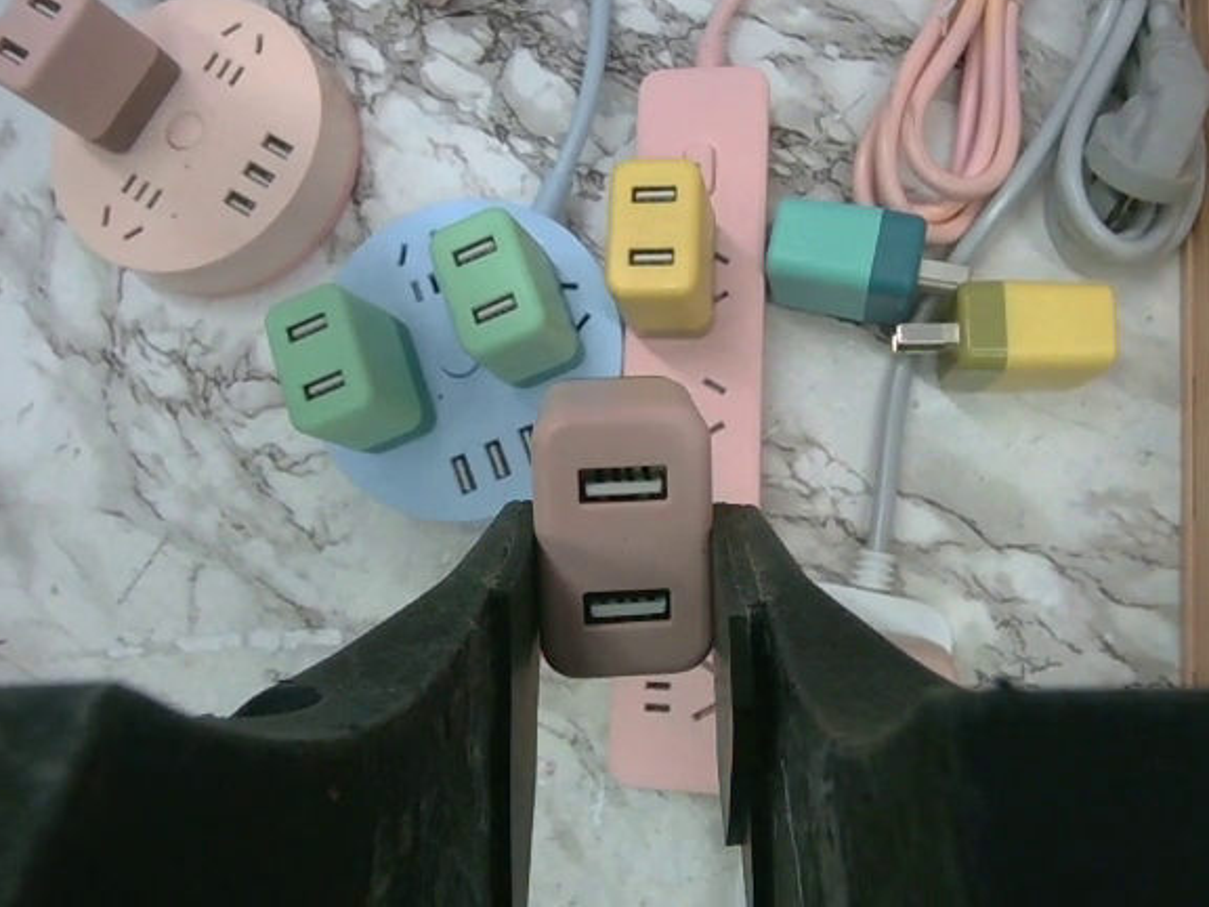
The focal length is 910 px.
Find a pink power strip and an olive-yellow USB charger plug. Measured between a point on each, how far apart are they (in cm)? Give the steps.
Pink power strip: pixel (706, 103), depth ≈ 30.1 cm
Olive-yellow USB charger plug: pixel (1021, 339), depth ≈ 26.0 cm
Gap across the image ≈ 12.0 cm
Depth gap = 30.1 − 26.0 = 4.1 cm
Total distance = √(gap across the image² + depth gap²) = √(12.0² + 4.1²) = 12.7 cm
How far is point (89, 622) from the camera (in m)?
0.330
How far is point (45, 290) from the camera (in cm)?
35.7
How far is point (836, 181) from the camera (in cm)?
31.9
